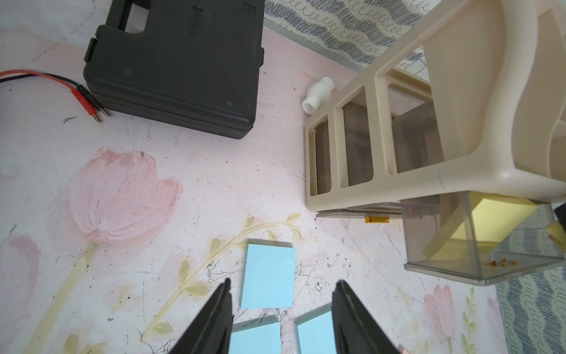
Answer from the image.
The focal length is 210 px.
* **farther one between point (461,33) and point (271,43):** Point (271,43)
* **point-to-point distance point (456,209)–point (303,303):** 24.6 cm
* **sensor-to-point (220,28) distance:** 28.5 cm
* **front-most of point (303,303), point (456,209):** Point (456,209)
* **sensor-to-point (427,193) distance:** 18.2 cm
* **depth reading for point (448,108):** 17.9 cm
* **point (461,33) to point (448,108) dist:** 6.0 cm
